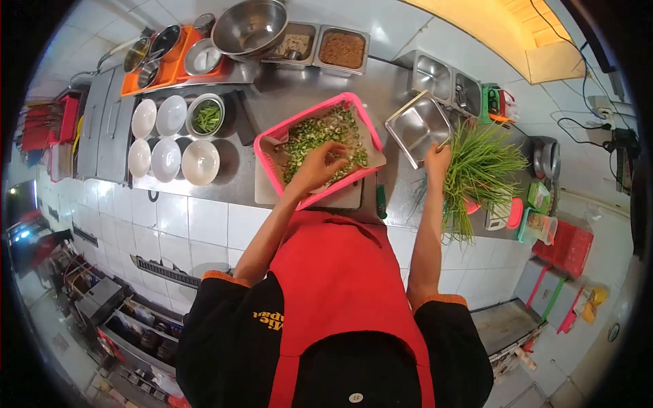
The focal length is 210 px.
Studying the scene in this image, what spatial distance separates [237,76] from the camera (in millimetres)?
559

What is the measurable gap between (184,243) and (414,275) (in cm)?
190.4

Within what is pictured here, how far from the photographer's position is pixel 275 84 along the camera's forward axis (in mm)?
623

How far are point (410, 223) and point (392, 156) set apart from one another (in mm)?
268

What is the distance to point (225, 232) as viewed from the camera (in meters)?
1.589

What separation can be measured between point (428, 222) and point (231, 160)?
0.627 meters

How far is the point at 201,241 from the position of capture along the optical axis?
5.231ft

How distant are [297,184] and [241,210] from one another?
1262 millimetres

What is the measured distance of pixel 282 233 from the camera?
42.6cm

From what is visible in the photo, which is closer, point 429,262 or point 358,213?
point 429,262

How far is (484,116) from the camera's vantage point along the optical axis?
22.23 inches

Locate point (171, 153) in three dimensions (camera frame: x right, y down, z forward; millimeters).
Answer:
(-559, -197, 578)

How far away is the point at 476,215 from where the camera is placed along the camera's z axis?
2.675 ft

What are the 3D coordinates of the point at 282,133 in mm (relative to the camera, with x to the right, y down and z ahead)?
(-136, -225, 595)

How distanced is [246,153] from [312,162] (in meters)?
0.325

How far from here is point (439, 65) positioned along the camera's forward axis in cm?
55.2

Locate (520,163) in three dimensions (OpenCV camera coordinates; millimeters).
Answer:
(632, -147, 455)

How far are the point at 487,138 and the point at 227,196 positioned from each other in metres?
0.912

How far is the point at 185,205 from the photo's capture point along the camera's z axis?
5.031ft
